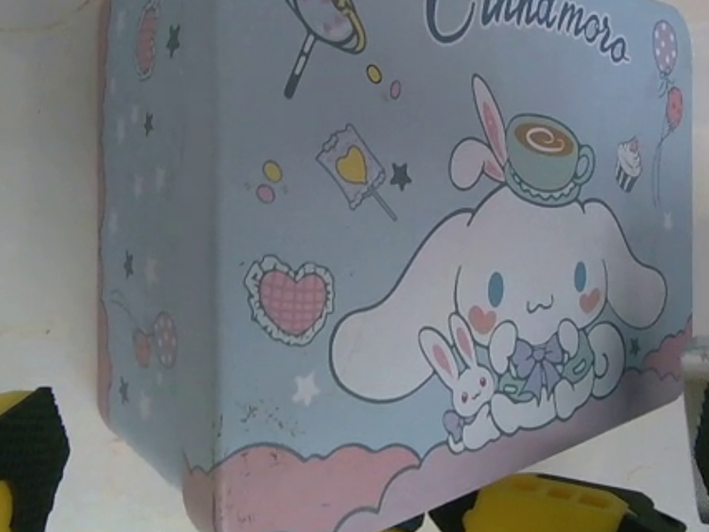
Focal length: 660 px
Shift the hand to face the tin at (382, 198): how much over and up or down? 0.1 cm to the right, then 1.1 cm up
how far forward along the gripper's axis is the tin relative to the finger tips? Roughly 4.9 cm
